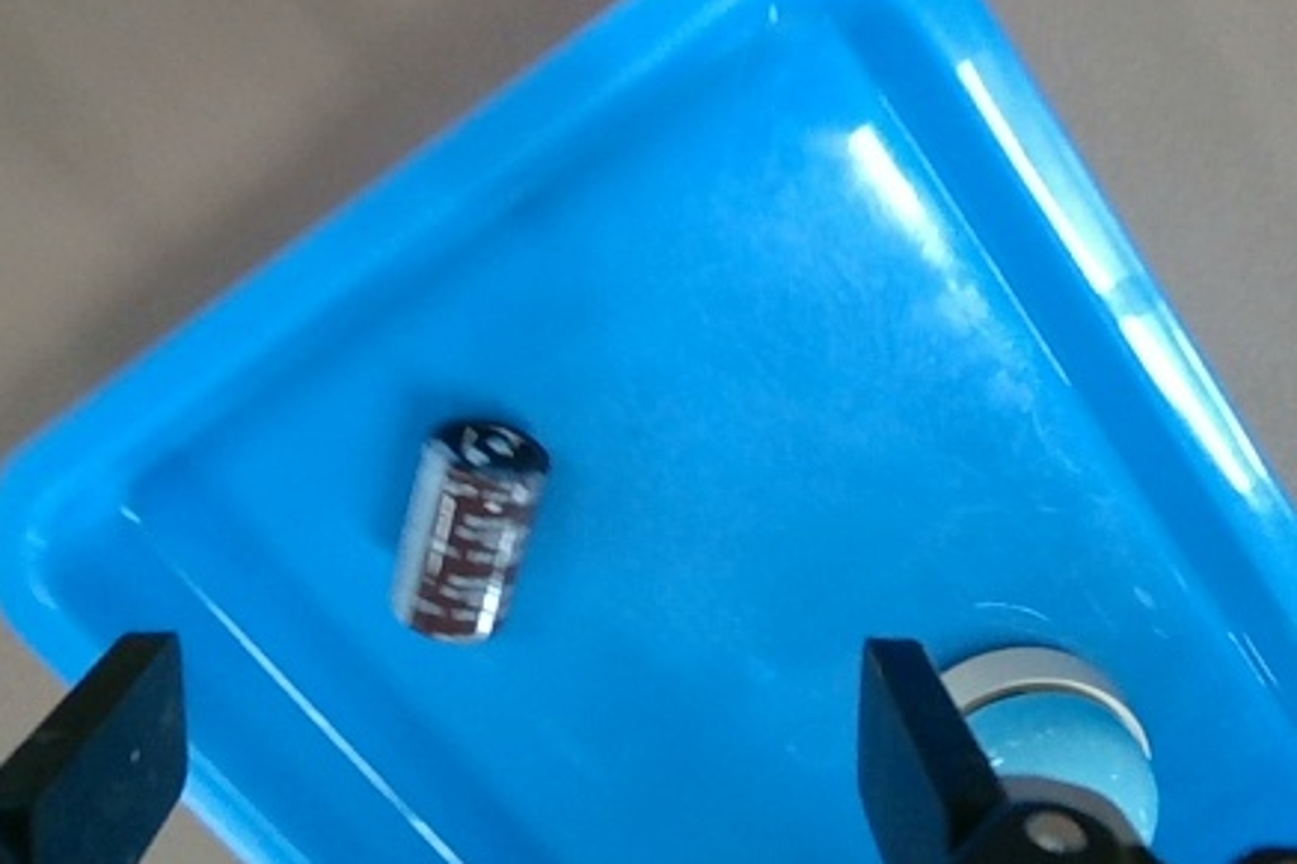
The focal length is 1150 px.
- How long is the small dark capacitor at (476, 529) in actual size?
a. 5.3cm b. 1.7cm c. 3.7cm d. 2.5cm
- a. 5.3cm
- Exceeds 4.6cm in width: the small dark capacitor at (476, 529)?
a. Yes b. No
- b. No
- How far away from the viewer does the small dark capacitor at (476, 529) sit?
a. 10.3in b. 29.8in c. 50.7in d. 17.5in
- a. 10.3in
